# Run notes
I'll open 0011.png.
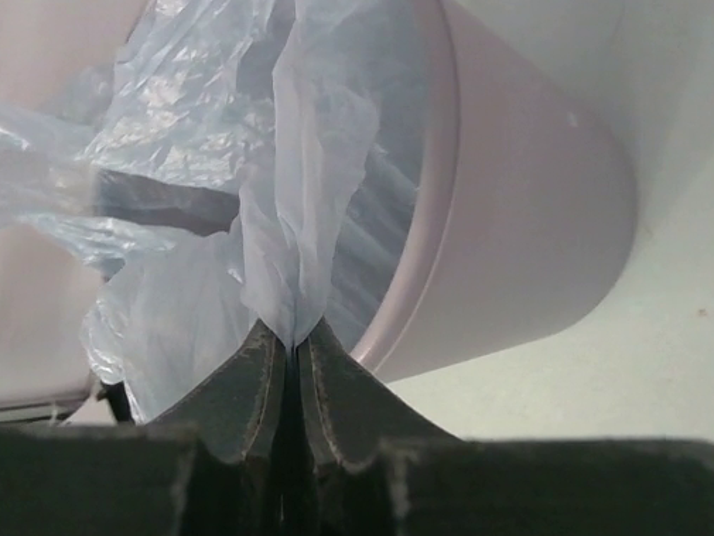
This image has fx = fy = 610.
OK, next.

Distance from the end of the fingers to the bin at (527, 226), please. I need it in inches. 6
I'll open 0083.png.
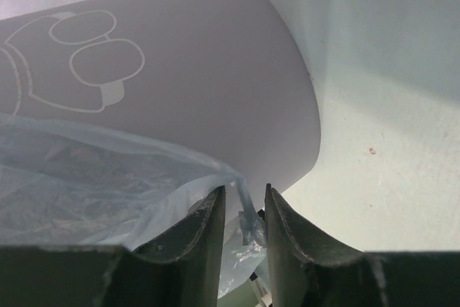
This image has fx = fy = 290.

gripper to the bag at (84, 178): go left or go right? left
